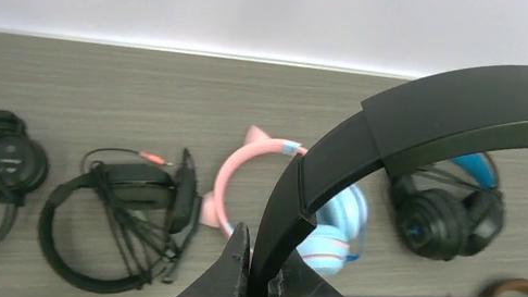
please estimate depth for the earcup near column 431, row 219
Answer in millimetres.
Maybe 566 millimetres.

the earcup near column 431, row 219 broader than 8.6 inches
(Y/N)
N

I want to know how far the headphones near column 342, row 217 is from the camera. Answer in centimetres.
Roughly 54.8 centimetres.

